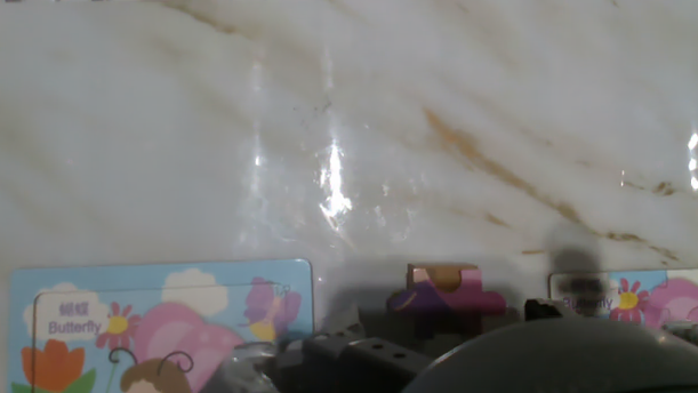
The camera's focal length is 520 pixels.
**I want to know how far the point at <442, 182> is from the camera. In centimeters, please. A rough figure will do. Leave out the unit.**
27

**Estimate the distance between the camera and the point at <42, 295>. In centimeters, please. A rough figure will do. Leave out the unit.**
26

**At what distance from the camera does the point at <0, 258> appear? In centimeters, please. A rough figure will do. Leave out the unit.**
26

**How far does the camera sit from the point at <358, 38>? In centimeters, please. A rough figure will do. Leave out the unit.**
27

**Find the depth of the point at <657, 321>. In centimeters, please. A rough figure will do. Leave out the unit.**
26

